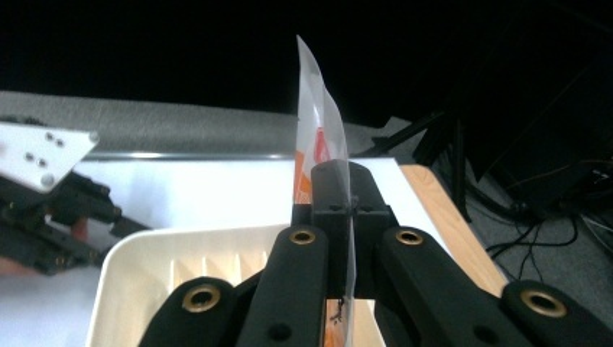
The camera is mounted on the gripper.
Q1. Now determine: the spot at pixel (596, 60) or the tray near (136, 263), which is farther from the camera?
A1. spot at pixel (596, 60)

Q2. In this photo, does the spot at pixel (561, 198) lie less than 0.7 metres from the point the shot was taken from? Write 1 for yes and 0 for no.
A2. 0

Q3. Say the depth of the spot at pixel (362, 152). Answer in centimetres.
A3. 143.2

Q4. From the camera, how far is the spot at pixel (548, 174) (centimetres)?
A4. 125.1

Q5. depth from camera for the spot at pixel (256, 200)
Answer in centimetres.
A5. 39.0

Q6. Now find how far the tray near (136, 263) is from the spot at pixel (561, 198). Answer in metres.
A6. 1.613

